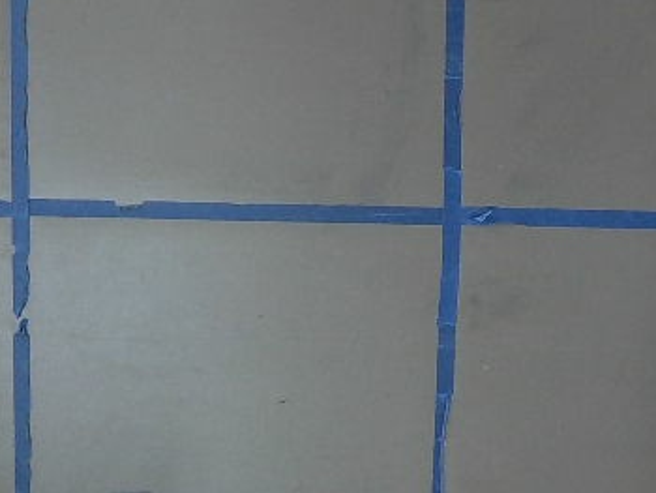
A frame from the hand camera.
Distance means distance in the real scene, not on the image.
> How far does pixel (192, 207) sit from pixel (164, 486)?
About 163 mm
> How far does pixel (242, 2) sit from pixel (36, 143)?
About 140 mm
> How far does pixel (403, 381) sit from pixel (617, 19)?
About 231 mm
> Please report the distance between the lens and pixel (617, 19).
About 459 mm
